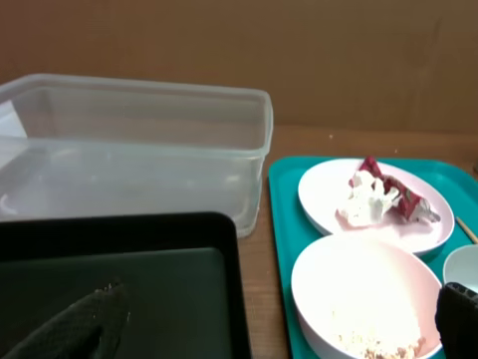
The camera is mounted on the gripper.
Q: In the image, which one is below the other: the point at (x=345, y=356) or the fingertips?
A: The point at (x=345, y=356).
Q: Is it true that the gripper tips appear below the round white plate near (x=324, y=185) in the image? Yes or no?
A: Yes.
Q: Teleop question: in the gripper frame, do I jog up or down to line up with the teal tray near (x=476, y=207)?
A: Down.
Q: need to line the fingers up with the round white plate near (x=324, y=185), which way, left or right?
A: Right.
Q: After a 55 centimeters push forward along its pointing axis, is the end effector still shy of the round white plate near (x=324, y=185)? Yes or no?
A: No.
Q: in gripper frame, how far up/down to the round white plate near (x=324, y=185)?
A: 0.124 meters down.
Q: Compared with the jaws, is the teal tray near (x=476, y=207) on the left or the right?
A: Right.
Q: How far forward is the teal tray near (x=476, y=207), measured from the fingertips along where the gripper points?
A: 0.305 meters.
